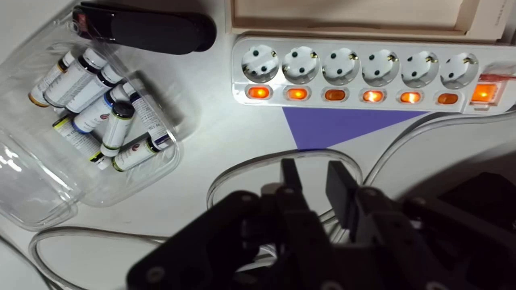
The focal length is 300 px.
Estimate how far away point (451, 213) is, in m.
0.113
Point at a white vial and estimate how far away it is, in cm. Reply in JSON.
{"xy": [59, 69], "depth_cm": 32.2}
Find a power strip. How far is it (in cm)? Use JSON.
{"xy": [308, 73], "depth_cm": 32.7}
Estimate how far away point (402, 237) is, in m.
0.092
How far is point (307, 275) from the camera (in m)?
0.073
